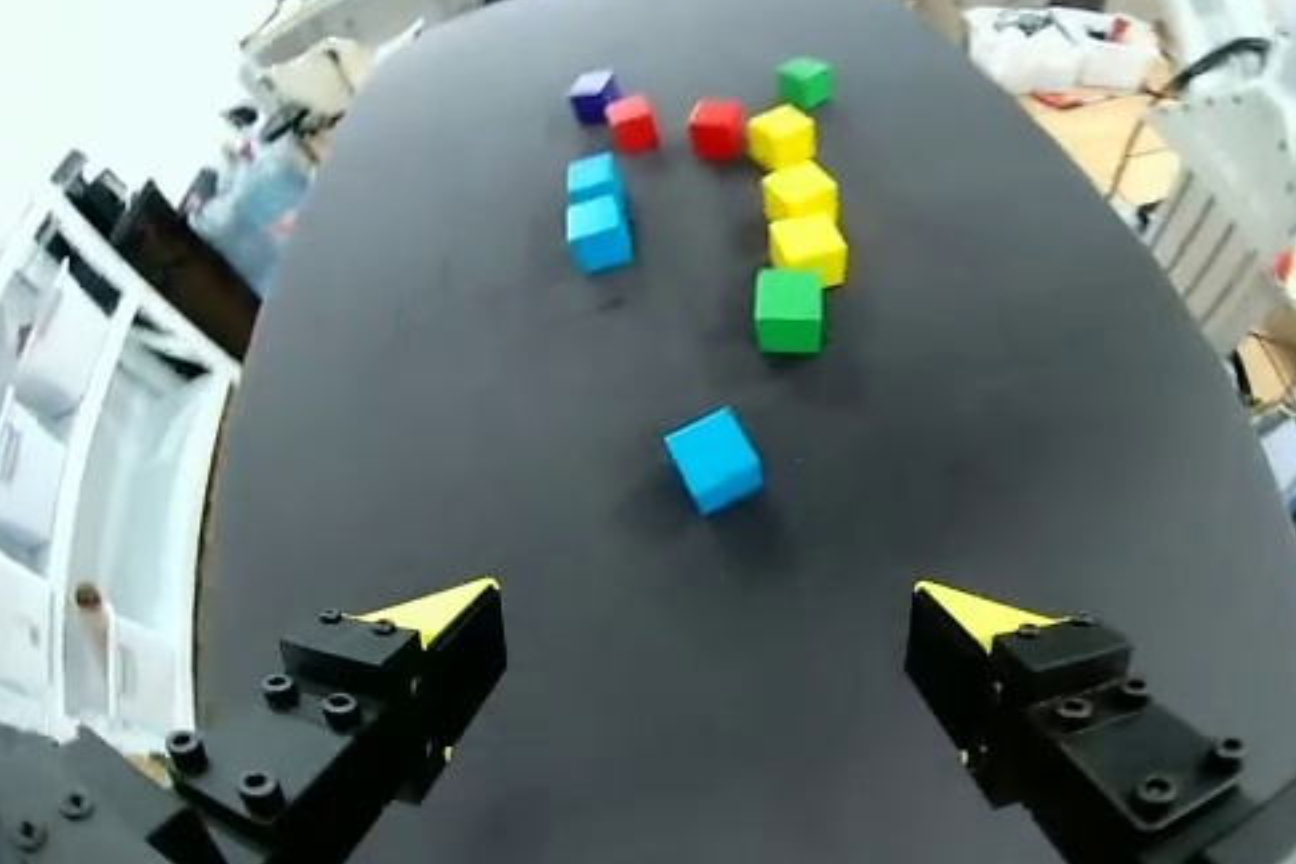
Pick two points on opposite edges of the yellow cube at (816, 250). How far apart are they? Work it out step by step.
True size ~ 3.9 cm
Edges: (772, 250), (846, 250)
Size in the image = 846 - 772 = 74 px
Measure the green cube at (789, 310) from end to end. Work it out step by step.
True size ~ 4.1 cm
Edges: (789, 270), (789, 353)
Size in the image = 353 - 270 = 83 px
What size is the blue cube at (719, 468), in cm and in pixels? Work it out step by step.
True size ~ 3.7 cm
Edges: (696, 420), (735, 499)
Size in the image = sqrt((735 - 696)**2 + (499 - 420)**2) = 88 px
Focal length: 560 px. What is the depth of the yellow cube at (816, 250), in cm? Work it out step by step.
Depth = focal length * true size / size in the image = 560 * 3.9 / 74 = 29.5 cm
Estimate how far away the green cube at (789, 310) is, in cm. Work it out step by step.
Depth = focal length * true size / size in the image = 560 * 4.1 / 83 = 27.7 cm
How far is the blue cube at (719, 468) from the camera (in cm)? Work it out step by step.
Depth = focal length * true size / size in the image = 560 * 3.7 / 88 = 23.5 cm
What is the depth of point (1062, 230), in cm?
29.9
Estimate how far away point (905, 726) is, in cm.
18.6
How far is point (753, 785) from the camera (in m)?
0.183
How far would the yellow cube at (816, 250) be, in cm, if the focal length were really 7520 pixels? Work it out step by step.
Depth = focal length * true size / size in the image = 7520 * 3.9 / 74 = 396.3 cm
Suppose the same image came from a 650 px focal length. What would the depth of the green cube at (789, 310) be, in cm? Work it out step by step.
Depth = focal length * true size / size in the image = 650 * 4.1 / 83 = 32.1 cm
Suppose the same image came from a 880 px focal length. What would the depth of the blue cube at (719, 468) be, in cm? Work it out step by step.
Depth = focal length * true size / size in the image = 880 * 3.7 / 88 = 37.0 cm
